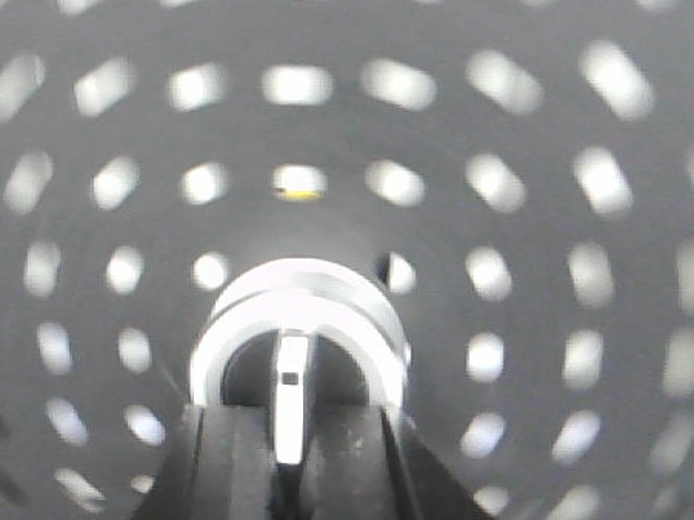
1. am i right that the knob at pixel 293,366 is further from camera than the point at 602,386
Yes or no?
No
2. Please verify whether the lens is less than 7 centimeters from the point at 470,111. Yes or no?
No
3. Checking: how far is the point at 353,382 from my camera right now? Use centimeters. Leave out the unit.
11.7
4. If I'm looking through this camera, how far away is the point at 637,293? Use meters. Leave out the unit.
0.131
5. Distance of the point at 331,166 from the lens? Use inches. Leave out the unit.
5.1
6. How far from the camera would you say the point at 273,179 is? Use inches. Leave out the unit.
5.1
